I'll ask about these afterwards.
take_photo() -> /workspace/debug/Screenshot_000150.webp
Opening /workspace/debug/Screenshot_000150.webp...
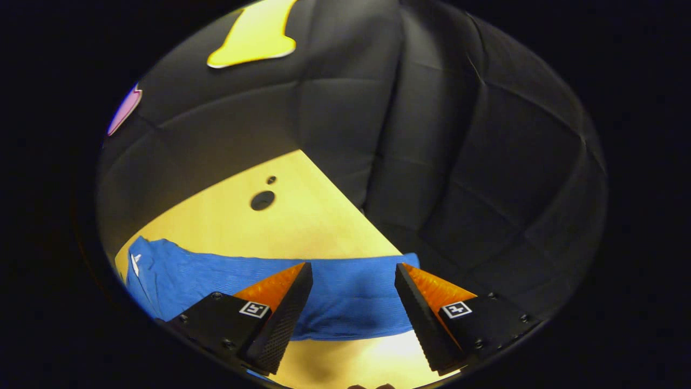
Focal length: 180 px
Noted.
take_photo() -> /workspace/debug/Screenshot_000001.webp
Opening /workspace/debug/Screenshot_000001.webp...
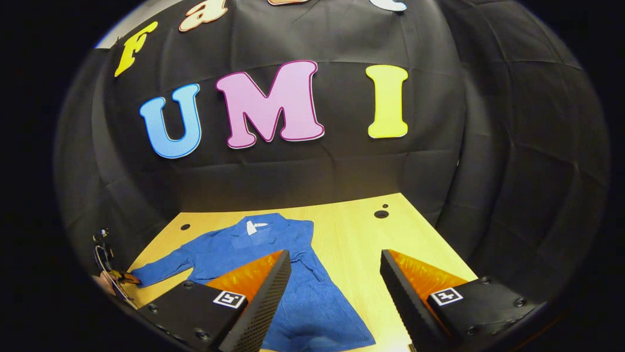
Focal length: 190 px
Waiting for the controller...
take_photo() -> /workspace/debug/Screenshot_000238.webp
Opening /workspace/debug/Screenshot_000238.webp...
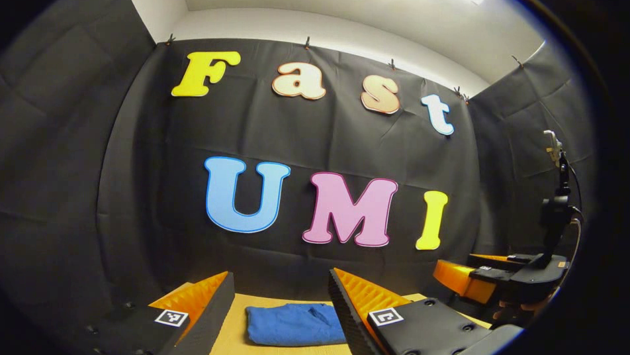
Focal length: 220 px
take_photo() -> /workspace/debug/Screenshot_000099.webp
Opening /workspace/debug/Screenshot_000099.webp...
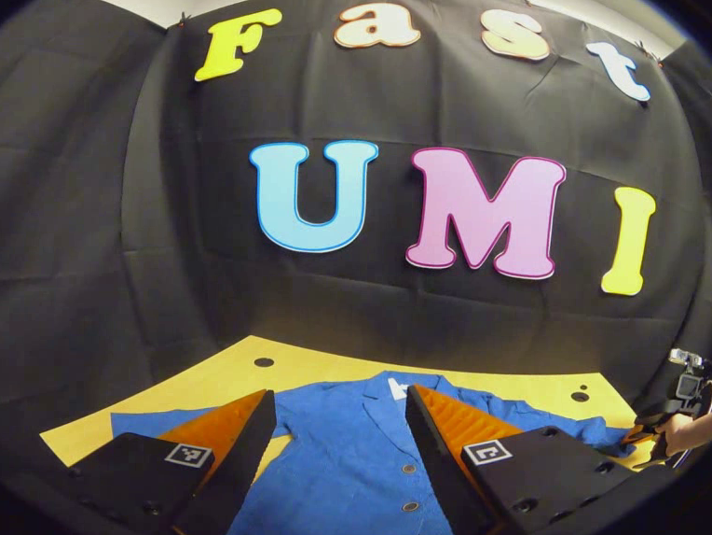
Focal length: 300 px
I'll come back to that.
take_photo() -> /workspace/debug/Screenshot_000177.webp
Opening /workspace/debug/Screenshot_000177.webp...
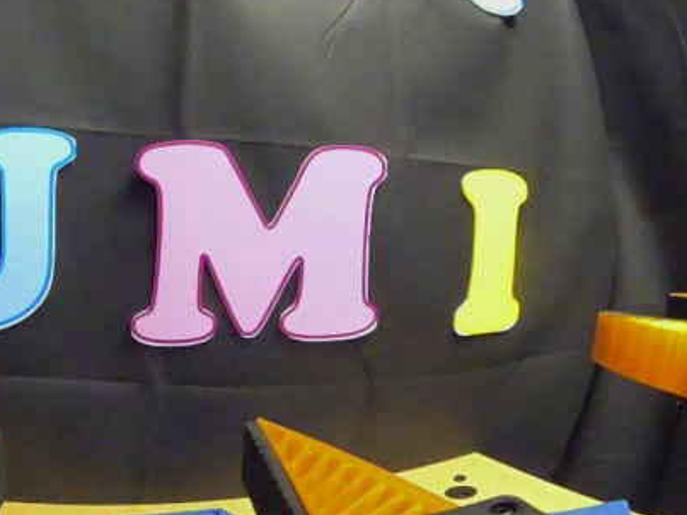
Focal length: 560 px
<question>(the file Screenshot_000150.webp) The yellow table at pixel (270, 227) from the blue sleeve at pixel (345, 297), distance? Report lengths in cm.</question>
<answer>17.1 centimetres</answer>
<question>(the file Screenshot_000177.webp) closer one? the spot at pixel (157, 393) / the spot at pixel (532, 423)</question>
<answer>the spot at pixel (157, 393)</answer>
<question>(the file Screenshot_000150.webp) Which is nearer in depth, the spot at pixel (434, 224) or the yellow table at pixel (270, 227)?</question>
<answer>the yellow table at pixel (270, 227)</answer>
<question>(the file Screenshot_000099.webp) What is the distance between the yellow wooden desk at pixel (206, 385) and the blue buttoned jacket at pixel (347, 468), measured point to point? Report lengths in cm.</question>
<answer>36.1 centimetres</answer>
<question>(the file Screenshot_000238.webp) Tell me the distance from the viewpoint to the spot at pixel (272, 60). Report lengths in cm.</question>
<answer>84.3 centimetres</answer>
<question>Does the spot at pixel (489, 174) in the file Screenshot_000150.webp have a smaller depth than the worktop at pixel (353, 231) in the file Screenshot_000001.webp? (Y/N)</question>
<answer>Y</answer>
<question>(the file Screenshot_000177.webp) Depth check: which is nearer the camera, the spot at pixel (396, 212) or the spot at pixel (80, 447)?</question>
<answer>the spot at pixel (80, 447)</answer>
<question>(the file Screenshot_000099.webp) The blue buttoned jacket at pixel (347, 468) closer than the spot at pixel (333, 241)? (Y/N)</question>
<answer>Y</answer>
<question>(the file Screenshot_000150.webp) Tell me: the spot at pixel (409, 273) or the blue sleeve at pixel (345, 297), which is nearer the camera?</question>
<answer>the spot at pixel (409, 273)</answer>
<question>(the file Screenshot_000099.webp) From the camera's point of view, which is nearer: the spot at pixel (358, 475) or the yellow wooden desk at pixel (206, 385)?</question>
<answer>the spot at pixel (358, 475)</answer>
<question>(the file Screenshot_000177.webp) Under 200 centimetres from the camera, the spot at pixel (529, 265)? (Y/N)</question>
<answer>Y</answer>
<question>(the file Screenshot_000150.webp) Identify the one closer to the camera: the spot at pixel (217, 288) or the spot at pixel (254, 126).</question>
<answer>the spot at pixel (217, 288)</answer>
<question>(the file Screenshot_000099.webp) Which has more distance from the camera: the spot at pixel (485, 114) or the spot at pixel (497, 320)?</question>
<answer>the spot at pixel (497, 320)</answer>
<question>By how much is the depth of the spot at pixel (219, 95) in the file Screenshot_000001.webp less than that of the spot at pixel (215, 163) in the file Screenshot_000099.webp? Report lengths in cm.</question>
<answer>15.8 centimetres</answer>
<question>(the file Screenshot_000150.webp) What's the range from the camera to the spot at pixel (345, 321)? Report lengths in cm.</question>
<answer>14.8 centimetres</answer>
